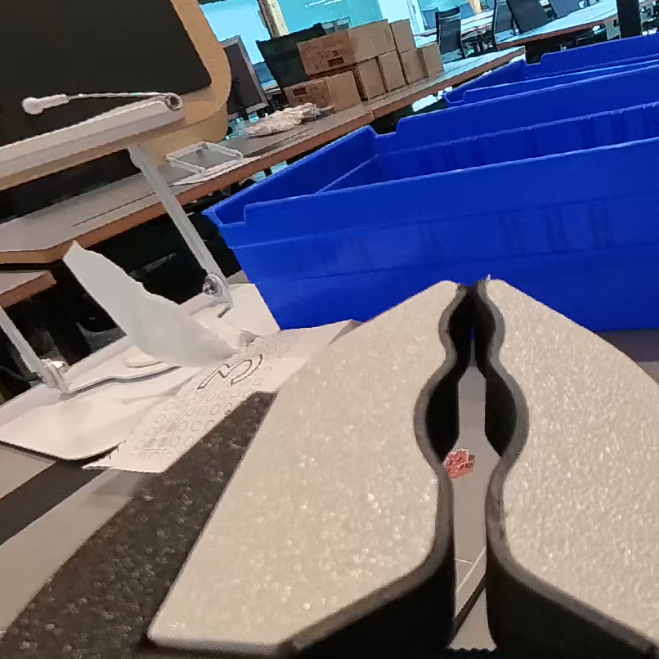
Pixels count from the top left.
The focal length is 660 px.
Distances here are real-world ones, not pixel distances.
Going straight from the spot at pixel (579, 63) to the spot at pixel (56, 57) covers 61.7 cm.
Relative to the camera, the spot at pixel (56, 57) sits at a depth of 51.3 cm.
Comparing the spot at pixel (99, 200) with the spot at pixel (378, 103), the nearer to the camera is the spot at pixel (99, 200).
